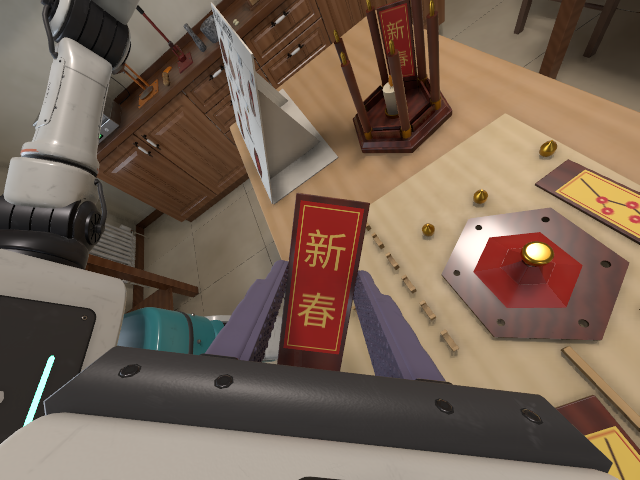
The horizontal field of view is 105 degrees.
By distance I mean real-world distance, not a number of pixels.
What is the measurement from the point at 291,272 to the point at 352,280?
0.162 feet

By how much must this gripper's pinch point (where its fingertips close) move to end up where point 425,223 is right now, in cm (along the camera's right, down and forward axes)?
(17.6, -6.0, 20.6)

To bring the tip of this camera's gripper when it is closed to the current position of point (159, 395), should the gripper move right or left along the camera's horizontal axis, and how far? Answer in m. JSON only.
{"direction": "left", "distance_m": 0.038}

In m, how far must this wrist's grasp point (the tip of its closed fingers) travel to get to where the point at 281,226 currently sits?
0.37

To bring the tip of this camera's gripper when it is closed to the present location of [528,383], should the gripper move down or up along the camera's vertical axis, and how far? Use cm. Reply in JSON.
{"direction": "down", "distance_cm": 13.3}

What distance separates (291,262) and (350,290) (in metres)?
0.05

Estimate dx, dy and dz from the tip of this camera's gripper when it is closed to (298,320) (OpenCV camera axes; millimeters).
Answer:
(-19, 34, -1)

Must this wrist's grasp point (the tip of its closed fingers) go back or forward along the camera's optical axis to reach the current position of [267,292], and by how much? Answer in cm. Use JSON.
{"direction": "back", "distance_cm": 6.6}

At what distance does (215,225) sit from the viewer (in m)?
2.04

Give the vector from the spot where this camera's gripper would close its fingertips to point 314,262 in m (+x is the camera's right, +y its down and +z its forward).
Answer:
(-0.005, -0.015, -0.012)

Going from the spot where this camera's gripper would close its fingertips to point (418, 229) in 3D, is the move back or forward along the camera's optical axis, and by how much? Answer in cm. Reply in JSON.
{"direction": "forward", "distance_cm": 20.7}

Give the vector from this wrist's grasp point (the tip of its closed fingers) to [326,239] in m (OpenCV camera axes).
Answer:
(0.004, -0.033, -0.016)

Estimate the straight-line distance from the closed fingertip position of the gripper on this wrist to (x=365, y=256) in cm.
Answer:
24.1

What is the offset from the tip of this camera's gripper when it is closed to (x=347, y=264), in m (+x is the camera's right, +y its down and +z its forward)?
(0.021, -0.013, -0.012)

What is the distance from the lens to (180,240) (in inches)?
84.98

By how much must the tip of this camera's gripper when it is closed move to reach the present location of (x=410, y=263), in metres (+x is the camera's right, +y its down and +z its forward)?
(0.145, 0.005, 0.189)

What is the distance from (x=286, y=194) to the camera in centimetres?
59.3

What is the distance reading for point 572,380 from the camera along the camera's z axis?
0.885ft

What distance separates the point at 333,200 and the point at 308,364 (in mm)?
143

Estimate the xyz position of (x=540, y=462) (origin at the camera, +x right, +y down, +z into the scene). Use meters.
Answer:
(0.050, 0.051, 0.056)
